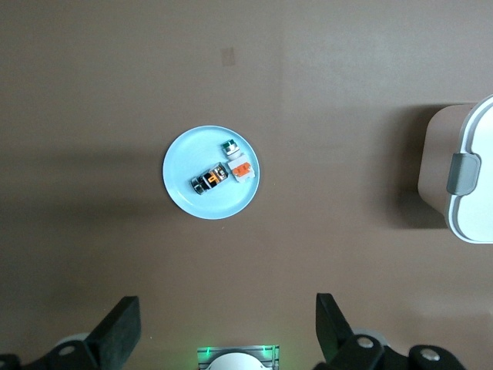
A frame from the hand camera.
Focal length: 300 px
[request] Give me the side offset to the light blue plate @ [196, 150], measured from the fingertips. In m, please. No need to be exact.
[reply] Best guess: 0.09 metres left.
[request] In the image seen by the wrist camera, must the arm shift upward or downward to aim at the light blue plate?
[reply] Go up.
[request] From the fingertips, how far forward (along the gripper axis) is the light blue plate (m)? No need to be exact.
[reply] Approx. 0.42 metres.
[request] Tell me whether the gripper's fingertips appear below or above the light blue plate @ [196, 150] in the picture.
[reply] The gripper's fingertips appear below the light blue plate @ [196, 150] in the picture.
